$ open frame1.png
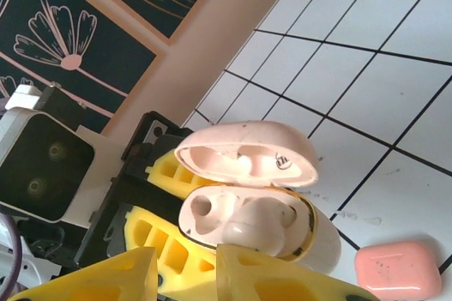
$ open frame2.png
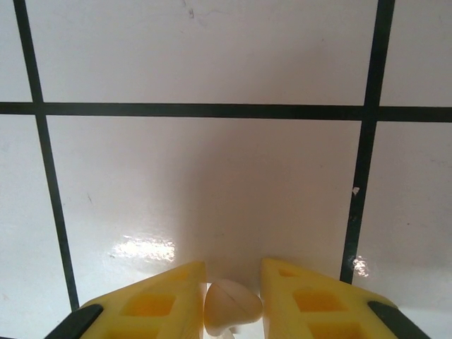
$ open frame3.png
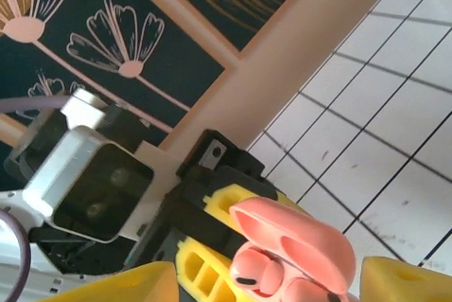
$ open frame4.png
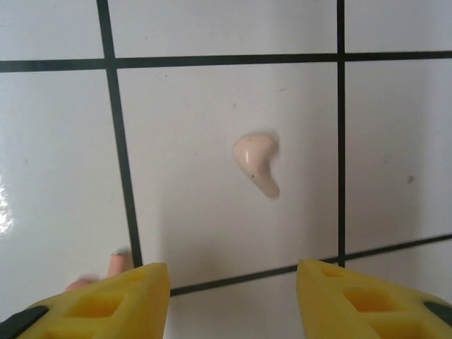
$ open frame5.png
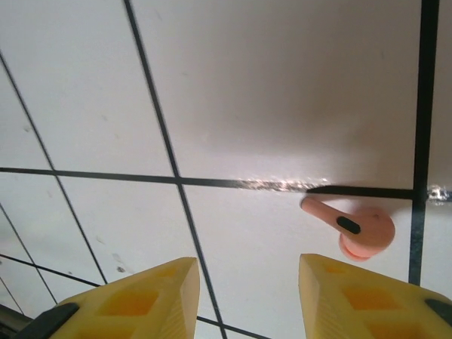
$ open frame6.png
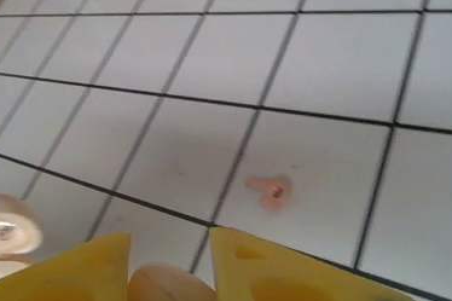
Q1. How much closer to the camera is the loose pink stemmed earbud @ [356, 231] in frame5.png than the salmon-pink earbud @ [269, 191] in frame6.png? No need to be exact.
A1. 22 centimetres

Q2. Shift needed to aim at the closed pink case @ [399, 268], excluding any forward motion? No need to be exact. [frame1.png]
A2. right by 17 centimetres / down by 14 centimetres

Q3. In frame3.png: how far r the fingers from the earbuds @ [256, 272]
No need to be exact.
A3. roughly 5 centimetres

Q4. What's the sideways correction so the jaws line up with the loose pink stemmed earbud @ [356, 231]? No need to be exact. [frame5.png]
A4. right by 4 centimetres

